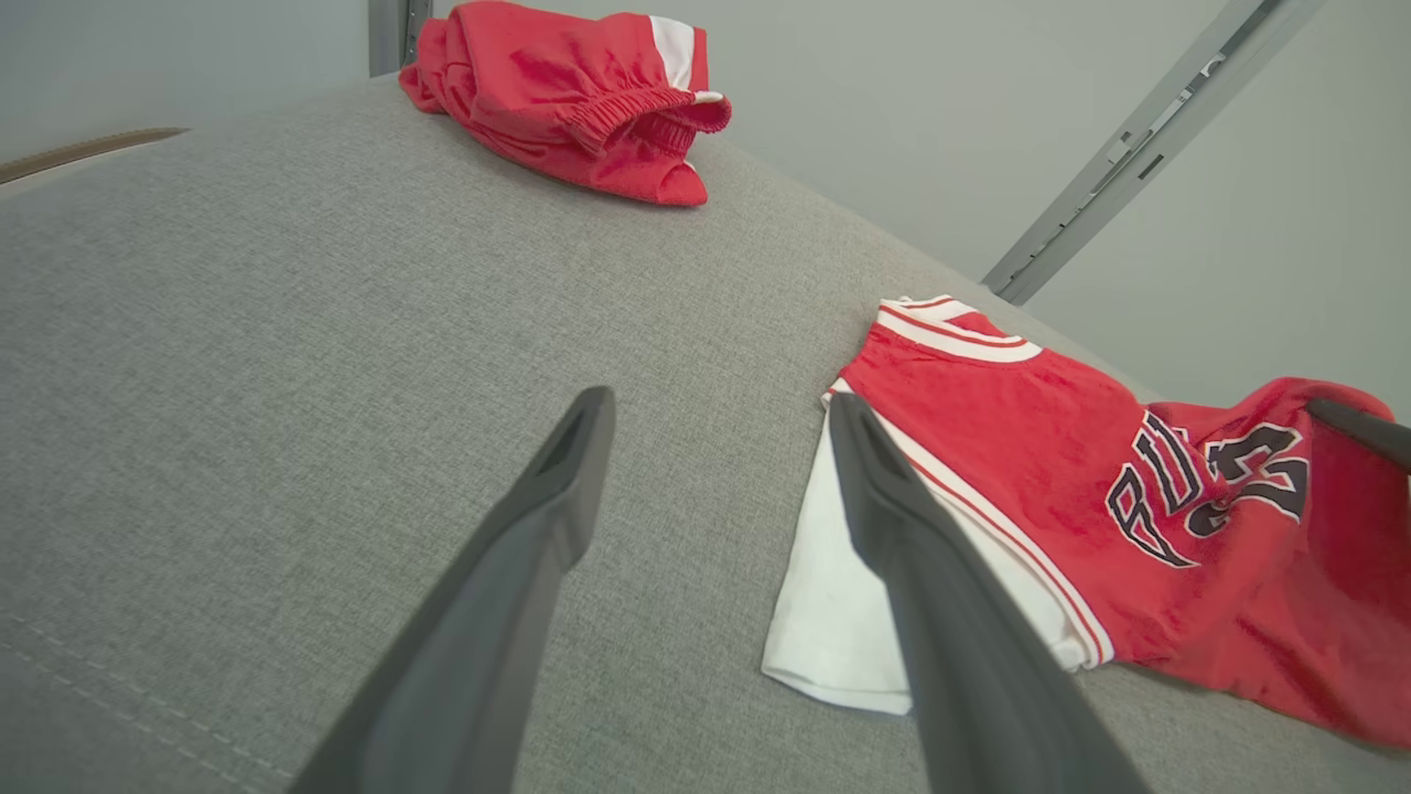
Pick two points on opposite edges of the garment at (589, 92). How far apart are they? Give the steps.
Physical span ~ 18.4 cm
Edge pixels: (418, 46), (722, 128)
Span in the image = sqrt((722 - 418)**2 + (128 - 46)**2) = 315 px
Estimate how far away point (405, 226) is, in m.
0.242
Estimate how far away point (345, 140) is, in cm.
27.3
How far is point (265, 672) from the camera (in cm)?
14.3
